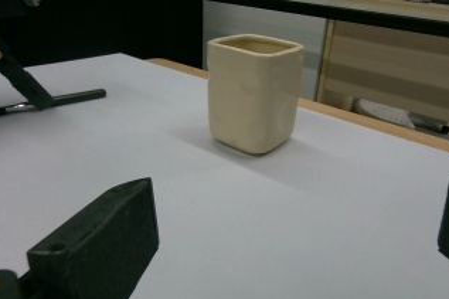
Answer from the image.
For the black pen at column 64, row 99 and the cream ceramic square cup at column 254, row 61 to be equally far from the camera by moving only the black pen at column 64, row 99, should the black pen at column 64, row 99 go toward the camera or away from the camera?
toward the camera
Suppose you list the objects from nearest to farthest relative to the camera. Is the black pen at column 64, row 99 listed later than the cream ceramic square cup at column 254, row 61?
yes
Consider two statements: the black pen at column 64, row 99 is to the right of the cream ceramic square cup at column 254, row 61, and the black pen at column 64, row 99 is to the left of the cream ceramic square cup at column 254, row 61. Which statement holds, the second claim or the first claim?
the second claim
